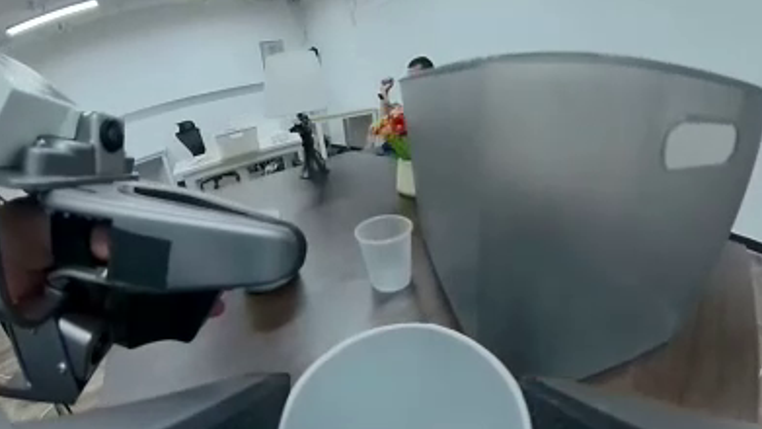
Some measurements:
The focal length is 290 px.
[request] real length of the cup at pixel x=398, y=266?
[reply] About 0.094 m, I think.
[request] Planning a pinch grasp on the cup at pixel x=398, y=266: how wide is it?
[reply] It's about 0.055 m across.
